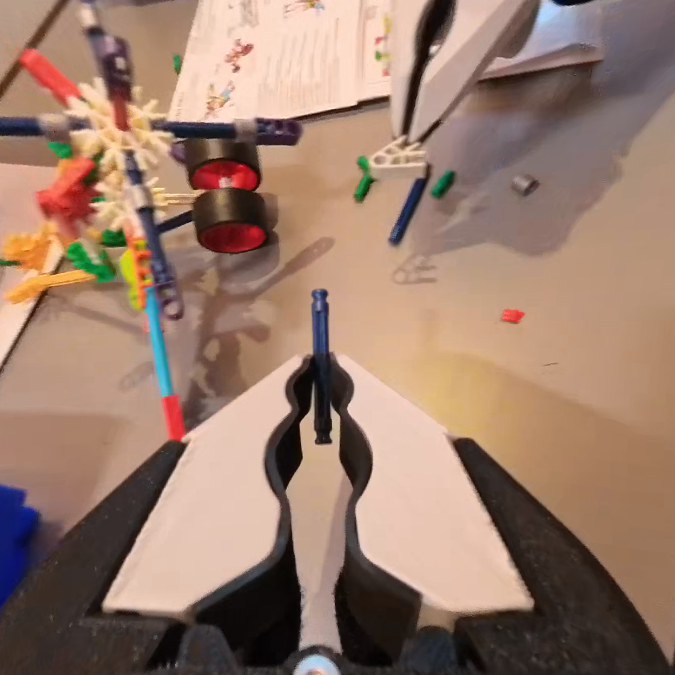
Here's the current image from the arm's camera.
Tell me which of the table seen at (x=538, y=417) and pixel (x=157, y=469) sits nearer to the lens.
pixel (x=157, y=469)
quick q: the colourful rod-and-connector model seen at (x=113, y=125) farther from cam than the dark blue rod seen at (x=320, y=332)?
yes
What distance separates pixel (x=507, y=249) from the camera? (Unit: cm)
23.9 cm
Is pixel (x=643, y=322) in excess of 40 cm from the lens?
no
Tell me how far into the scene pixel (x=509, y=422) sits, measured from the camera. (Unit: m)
0.196 m
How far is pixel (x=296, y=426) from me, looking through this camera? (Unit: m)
0.099 m
